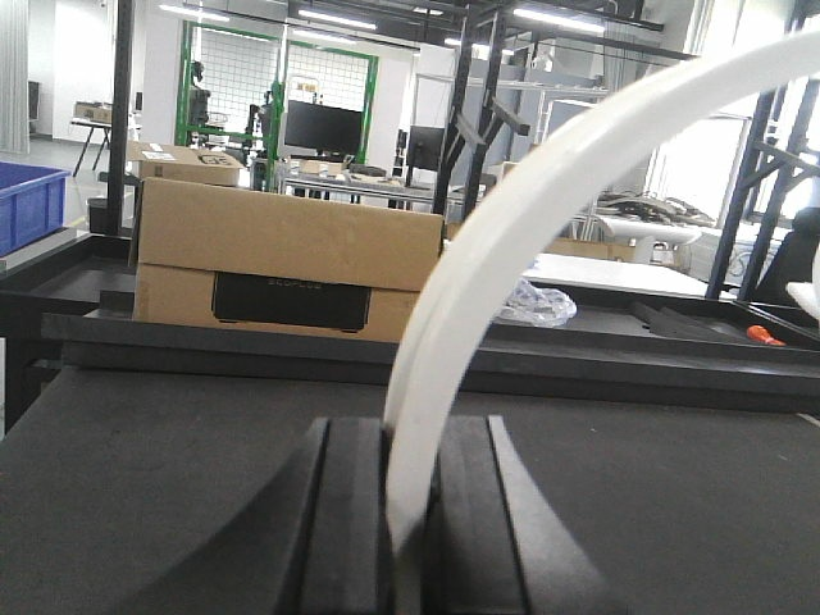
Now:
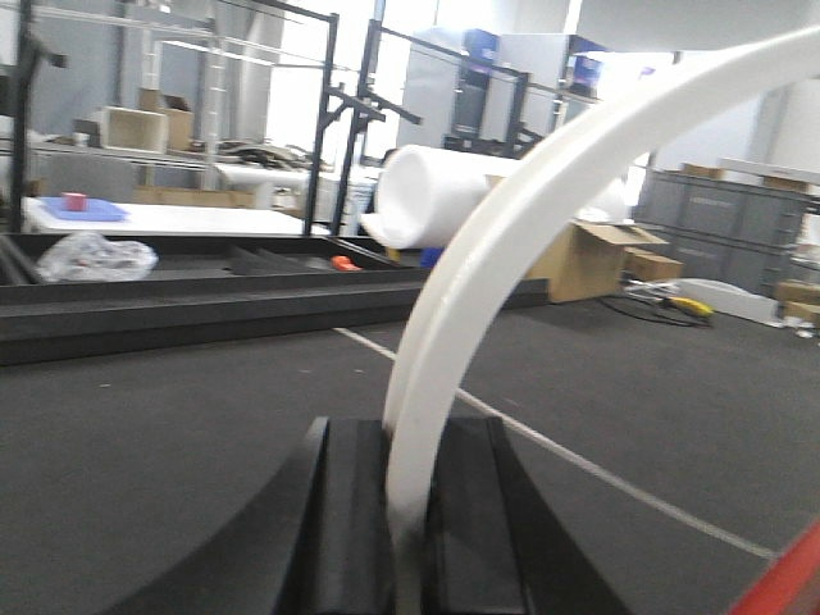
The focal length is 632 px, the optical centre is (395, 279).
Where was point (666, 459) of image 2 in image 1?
out of view
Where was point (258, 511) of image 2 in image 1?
on the gripper
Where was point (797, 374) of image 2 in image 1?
out of view
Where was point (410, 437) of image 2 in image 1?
moved
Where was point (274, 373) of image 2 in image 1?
hidden
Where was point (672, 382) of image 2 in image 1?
out of view
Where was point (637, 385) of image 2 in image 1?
out of view
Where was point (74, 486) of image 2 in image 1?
[265, 477]
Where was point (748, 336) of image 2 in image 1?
out of view
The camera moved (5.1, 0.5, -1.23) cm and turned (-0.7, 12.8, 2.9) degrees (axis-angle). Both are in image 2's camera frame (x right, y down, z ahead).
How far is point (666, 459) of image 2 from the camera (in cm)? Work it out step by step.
Same point in image 1: out of view, so can't triangulate
Depth ≈ 98.1 cm
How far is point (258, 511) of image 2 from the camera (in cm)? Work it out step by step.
Same point in image 1: it moves with the camera, so can't triangulate
Depth ≈ 9.0 cm
